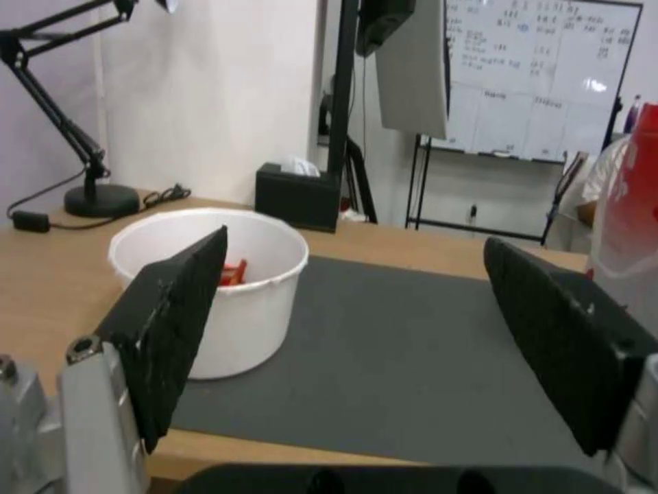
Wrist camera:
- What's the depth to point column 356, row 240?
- 0.791 meters
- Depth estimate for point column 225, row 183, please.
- 0.900 meters
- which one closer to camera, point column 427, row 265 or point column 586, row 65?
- point column 427, row 265
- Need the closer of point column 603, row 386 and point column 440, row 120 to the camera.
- point column 603, row 386
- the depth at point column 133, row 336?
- 0.076 meters
